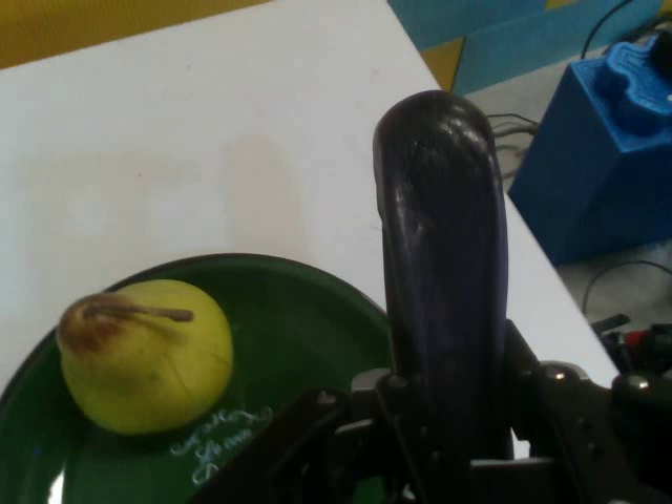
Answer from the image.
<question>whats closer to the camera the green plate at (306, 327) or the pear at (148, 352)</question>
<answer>pear</answer>
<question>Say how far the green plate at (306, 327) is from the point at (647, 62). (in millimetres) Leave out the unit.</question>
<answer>641</answer>
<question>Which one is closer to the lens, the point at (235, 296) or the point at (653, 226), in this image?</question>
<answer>point at (235, 296)</answer>
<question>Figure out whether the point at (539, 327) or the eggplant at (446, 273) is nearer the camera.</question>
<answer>eggplant at (446, 273)</answer>
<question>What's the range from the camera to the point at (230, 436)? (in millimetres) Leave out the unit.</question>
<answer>336</answer>
